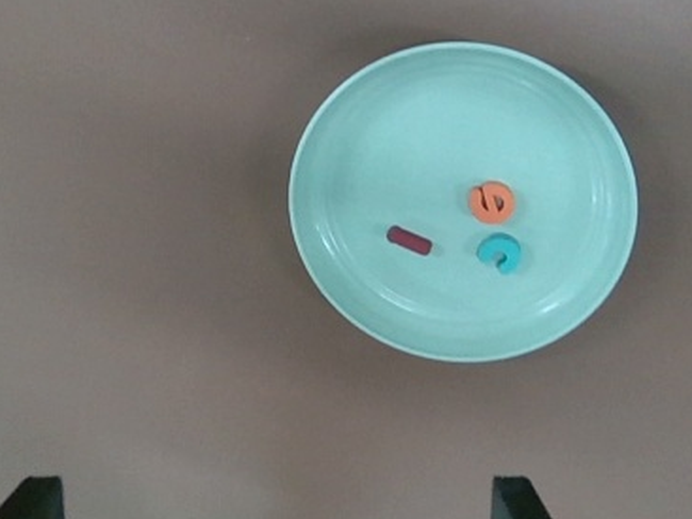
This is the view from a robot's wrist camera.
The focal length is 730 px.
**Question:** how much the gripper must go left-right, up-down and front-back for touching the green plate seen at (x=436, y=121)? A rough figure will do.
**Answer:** Right: 3in / up: 4in / forward: 11in

